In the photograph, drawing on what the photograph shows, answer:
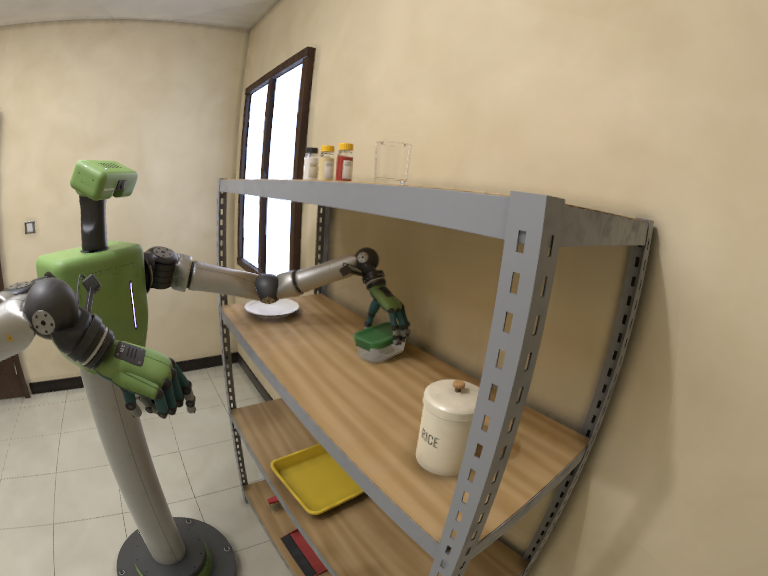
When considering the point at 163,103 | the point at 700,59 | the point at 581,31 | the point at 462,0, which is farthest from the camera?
the point at 163,103

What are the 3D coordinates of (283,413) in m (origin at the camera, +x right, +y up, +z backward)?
(-0.420, -0.524, -1.476)

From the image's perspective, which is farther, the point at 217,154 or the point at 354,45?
the point at 217,154

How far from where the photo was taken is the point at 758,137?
37.3cm

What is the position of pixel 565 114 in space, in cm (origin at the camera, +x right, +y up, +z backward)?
(38.8, 37.1, -68.2)

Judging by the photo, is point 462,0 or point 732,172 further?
point 462,0

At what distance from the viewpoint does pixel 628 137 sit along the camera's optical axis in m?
0.582

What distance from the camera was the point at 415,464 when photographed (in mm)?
618

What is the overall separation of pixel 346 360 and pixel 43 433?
7.524ft

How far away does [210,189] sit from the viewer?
98.58 inches

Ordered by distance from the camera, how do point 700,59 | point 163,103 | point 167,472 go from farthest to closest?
1. point 163,103
2. point 167,472
3. point 700,59

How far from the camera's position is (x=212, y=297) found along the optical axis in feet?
8.944

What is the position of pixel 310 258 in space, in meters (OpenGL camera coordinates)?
(-0.332, 0.133, -1.677)

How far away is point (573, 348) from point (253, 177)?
212.0 centimetres

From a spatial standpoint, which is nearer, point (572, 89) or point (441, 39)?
point (572, 89)

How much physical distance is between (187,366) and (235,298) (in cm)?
69.2

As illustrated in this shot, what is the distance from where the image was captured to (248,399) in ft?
8.134

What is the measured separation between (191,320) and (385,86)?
7.640 ft

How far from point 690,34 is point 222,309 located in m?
1.551

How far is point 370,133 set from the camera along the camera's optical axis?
1232 millimetres

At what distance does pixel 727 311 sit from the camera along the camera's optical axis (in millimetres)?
466

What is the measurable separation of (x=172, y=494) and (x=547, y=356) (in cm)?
184.5

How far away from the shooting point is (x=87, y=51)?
5.326 feet
